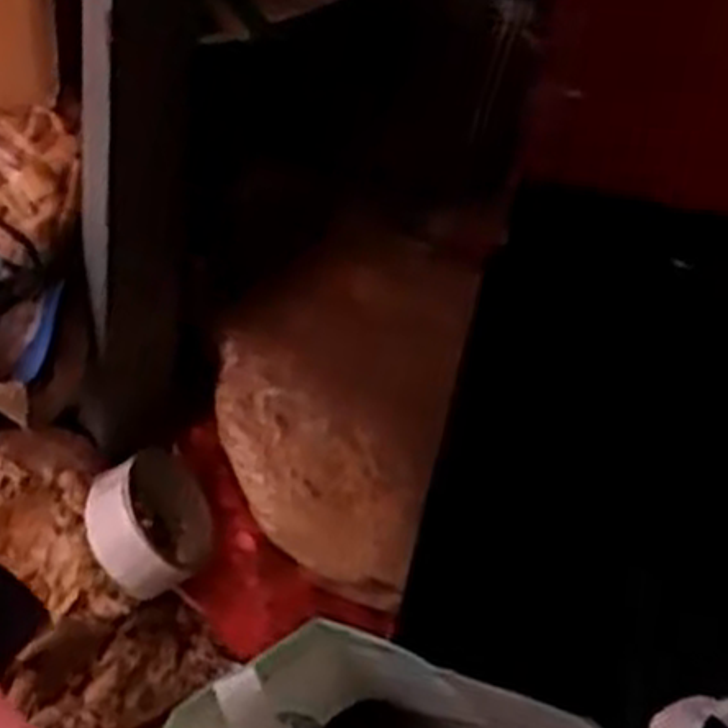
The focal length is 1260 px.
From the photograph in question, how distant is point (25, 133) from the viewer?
768 mm

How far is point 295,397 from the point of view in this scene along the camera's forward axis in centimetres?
84.8

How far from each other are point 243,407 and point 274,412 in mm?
21

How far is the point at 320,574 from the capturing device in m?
0.847

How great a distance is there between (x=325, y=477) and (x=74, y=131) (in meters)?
0.277

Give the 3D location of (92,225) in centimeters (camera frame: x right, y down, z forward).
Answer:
(-16.8, -8.5, 76.8)

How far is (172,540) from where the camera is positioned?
853 millimetres

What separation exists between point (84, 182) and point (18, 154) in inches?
1.73

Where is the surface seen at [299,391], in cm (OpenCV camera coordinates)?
(-4.4, 1.7, 84.7)

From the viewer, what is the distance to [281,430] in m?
0.850

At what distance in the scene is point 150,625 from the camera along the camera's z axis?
0.898 metres

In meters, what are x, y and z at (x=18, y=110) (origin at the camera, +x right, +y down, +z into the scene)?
(-0.217, -0.158, 0.765)

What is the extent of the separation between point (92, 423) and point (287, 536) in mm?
156

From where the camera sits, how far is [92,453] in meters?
0.853

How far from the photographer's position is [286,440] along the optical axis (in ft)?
2.776

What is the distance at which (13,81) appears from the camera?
719 mm
